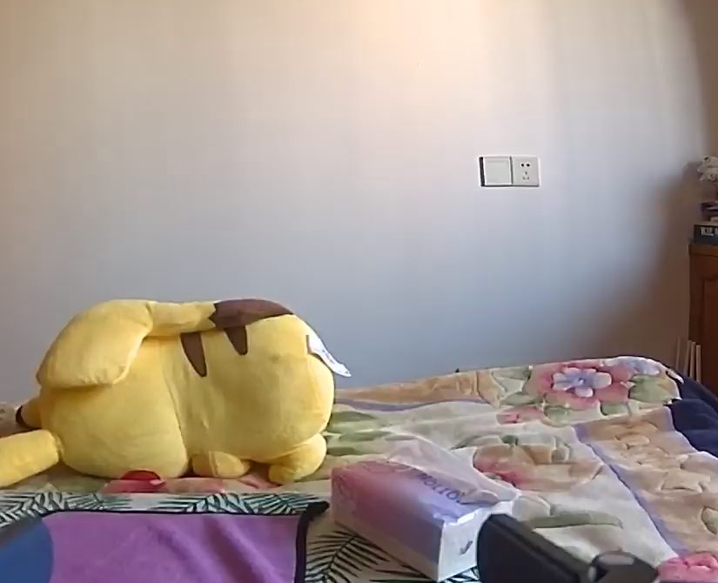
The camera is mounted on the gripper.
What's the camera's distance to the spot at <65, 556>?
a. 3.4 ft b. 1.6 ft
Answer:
b.
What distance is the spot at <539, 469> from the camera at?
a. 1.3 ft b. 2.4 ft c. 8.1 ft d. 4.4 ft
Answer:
b.
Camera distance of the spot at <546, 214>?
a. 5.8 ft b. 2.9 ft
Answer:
a.
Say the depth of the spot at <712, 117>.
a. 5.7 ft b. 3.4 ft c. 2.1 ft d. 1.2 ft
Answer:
a.
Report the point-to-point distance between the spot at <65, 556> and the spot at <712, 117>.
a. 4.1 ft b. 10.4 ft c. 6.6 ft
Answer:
c.
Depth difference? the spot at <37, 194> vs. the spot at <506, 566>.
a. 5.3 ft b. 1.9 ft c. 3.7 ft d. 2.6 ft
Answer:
a.
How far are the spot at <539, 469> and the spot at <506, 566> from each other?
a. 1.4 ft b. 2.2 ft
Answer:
b.
